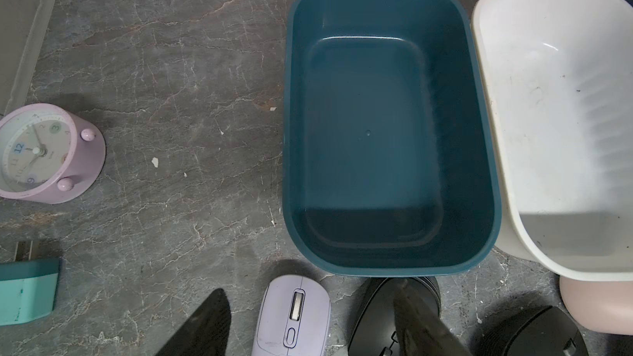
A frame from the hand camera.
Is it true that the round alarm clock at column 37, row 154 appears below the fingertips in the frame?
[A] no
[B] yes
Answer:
A
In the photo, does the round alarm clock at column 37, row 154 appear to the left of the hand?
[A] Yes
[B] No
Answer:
A
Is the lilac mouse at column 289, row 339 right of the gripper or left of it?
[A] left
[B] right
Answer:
A
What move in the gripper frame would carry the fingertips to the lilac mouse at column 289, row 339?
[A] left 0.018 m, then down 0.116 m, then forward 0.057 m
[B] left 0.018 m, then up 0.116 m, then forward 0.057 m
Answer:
A
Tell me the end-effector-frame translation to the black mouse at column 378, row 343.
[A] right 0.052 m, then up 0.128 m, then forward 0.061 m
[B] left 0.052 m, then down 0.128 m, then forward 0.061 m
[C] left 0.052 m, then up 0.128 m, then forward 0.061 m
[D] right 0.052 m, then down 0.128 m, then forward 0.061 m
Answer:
D
